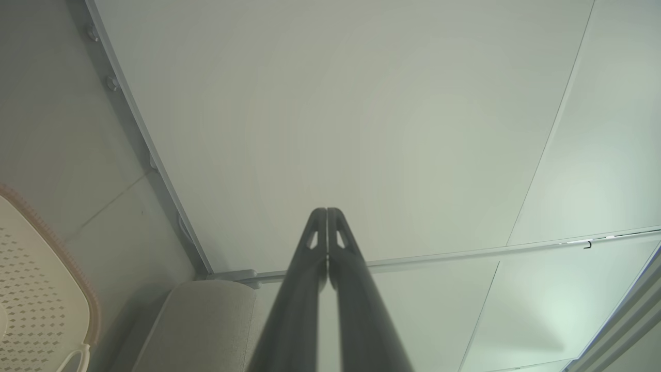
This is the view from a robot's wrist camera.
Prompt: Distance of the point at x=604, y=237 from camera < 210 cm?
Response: yes

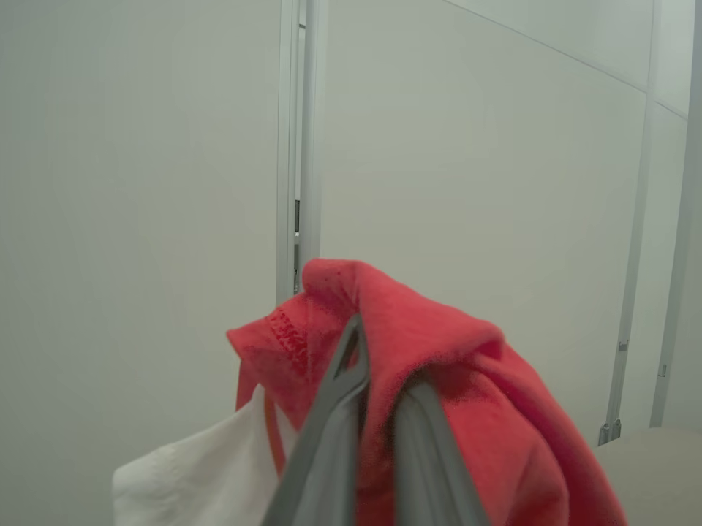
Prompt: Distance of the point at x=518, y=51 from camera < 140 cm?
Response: yes

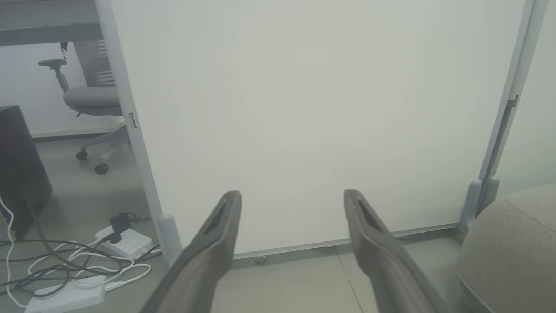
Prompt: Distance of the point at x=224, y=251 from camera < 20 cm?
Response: yes

